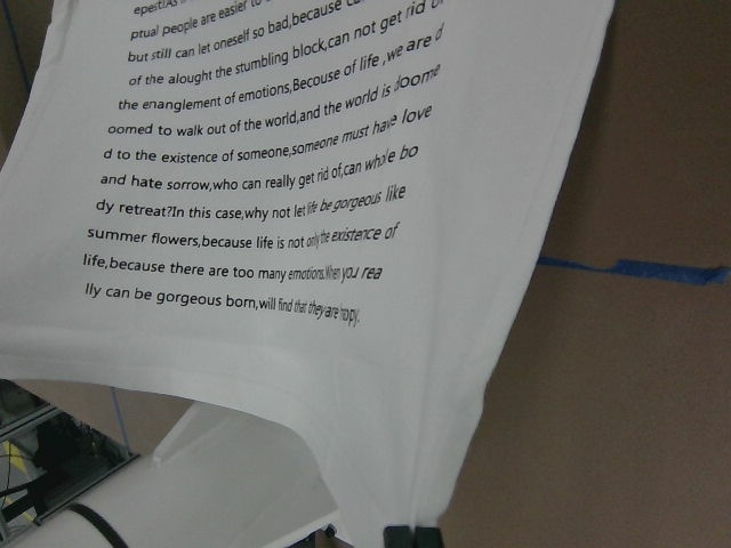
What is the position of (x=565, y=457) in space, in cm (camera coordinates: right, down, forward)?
(14.5, 13.5, 38.5)

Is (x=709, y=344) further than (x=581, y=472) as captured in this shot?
No

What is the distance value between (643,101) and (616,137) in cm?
2.3

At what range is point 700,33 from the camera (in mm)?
261

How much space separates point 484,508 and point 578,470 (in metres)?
0.101

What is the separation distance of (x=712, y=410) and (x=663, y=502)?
0.081 meters

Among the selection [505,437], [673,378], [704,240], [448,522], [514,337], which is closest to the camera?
[704,240]

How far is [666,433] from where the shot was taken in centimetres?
33.7

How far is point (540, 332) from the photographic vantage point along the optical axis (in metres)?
0.364

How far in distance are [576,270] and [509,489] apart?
7.81 inches

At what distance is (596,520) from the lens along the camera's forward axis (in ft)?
1.270

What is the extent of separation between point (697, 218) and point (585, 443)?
0.174 m

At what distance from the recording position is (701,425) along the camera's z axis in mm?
323

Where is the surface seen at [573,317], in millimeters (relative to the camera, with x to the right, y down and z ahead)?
(136, 30, 347)

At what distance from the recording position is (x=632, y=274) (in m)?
0.317

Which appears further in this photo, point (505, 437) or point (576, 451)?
point (505, 437)

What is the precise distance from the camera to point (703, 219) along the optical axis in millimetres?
287

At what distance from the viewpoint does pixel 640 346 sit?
32.8 cm

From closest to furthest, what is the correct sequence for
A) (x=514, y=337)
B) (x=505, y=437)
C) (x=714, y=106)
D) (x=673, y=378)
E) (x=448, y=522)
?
(x=714, y=106) < (x=673, y=378) < (x=514, y=337) < (x=505, y=437) < (x=448, y=522)

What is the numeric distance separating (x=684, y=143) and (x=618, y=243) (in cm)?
6.5

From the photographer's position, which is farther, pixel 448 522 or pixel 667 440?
pixel 448 522

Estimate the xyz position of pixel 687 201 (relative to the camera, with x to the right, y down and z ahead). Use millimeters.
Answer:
(175, -39, 288)

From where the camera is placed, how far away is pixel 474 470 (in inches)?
17.33
